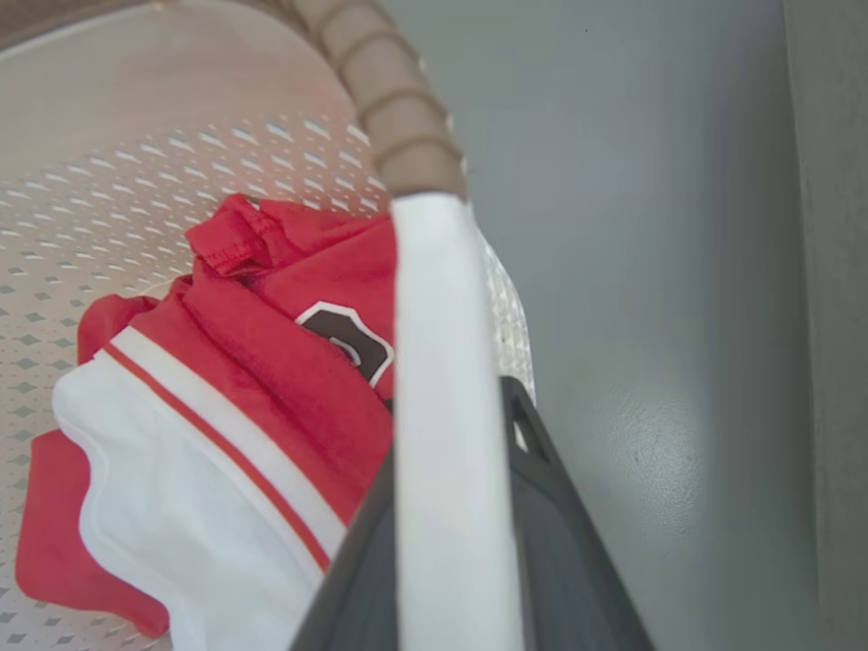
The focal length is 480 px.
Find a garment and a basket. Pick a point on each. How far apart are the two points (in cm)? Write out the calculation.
Garment: pixel (222, 412), depth ≈ 16.6 cm
Basket: pixel (46, 129), depth ≈ 17.5 cm
Offset in the image plane ≈ 12.9 cm
Depth offset = 17.5 - 16.6 = 0.9 cm
Straight-line distance = √(offset in the image plane² + depth offset²) = √(12.9² + 0.9²) = 12.9 cm
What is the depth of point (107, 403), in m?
0.180
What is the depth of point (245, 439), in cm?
16.3
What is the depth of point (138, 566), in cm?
18.0
